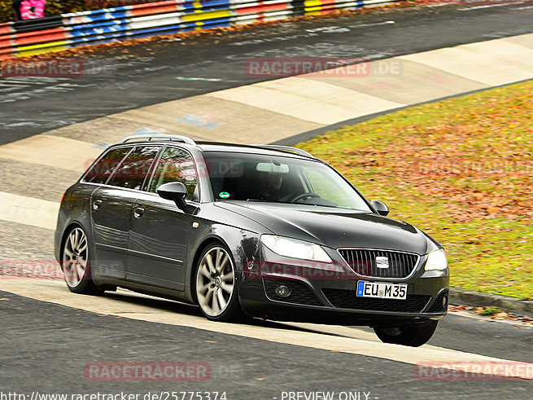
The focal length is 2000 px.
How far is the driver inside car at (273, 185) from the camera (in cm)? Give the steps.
Edge pixels: (271, 170), (271, 201)
Physical size ≈ 27.5 cm
Size in the image = 201 - 170 = 31 px
Distance from the camera = focal length × physical size / size in the image = 2000 × 27.5 / 31 = 1774.2 cm
